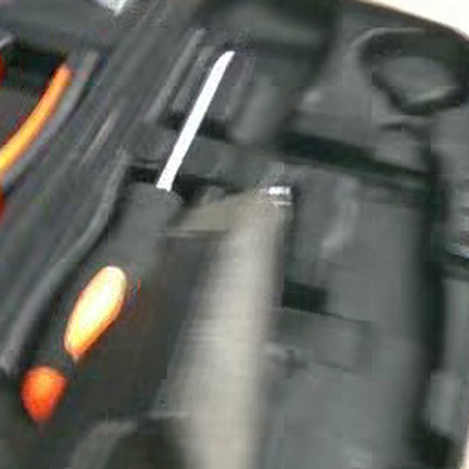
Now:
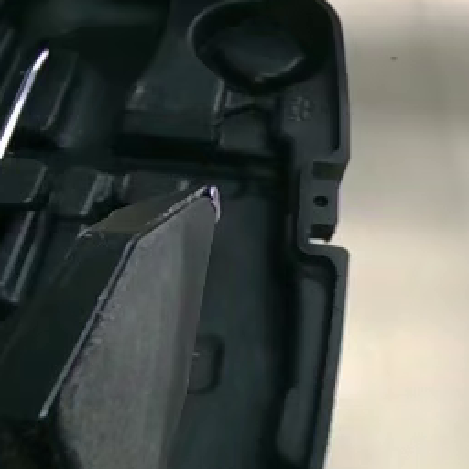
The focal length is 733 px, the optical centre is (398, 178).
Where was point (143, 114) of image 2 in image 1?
[310, 118]
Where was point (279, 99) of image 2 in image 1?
[431, 120]
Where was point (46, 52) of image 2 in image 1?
[230, 54]
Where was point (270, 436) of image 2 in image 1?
[415, 413]
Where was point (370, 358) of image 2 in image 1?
out of view
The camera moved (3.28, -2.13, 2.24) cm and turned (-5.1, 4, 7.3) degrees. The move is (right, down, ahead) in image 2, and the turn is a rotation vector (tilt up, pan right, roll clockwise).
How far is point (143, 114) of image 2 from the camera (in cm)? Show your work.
Match in image 1: (310, 118)
Lens distortion: small
With the camera's turn undone = (310, 118) rotated by (5.1, -4, -7.3) degrees = (245, 66)
Parallax in x = 245 − 143 = 102 px
Pixels from centre = 245 − 398 = -153 px
Depth = (focal length × move right − pixels from centre × move ahead) ÷ parallax = (733 × 3.28 − (-153) × 2.24) ÷ 102 = (2404.24 − (-342.72)) ÷ 102 = 2746.96 ÷ 102 = 26.9 cm
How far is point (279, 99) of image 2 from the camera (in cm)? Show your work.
Match in image 1: (431, 120)
Lens distortion: small
With the camera's turn undone = (431, 120) rotated by (5.1, -4, -7.3) degrees = (368, 53)
Parallax in x = 368 − 279 = 89 px
Pixels from centre = 368 − 398 = -30 px
Depth = (focal length × move right − pixels from centre × move ahead) ÷ parallax = (733 × 3.28 − (-30) × 2.24) ÷ 89 = (2404.24 − (-67.2)) ÷ 89 = 2471.44 ÷ 89 = 27.8 cm
